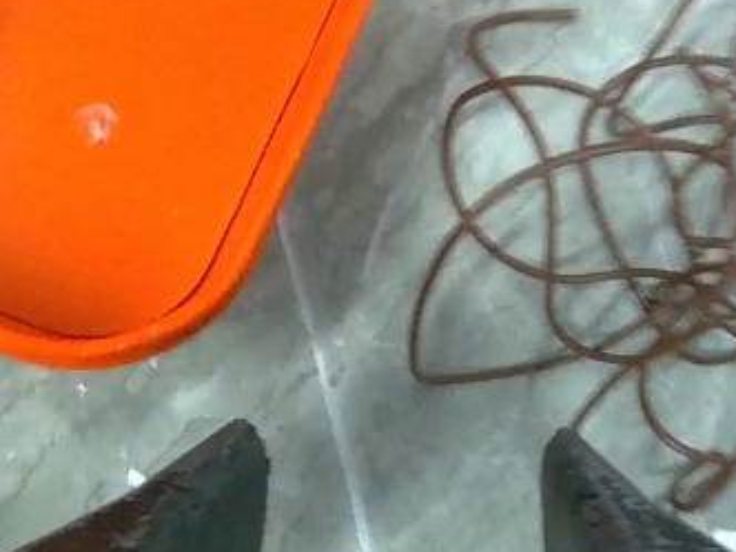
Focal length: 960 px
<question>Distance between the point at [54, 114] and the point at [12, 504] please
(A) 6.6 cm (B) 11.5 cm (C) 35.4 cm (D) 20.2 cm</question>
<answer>A</answer>
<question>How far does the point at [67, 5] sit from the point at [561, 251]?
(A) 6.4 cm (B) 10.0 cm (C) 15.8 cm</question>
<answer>B</answer>
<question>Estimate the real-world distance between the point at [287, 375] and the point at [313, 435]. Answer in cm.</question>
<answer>1.2 cm</answer>
